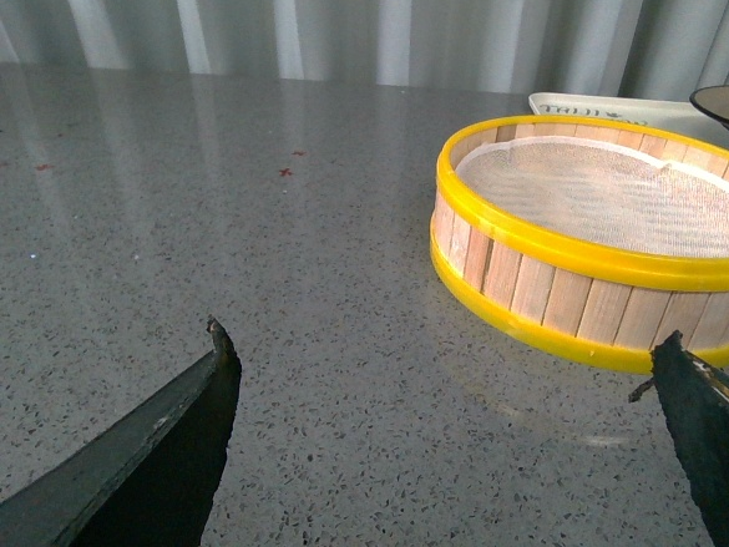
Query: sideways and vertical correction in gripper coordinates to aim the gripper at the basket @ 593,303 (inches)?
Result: 3.3 in right / 2.6 in down
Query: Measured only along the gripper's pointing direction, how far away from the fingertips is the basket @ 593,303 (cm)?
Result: 11.3 cm
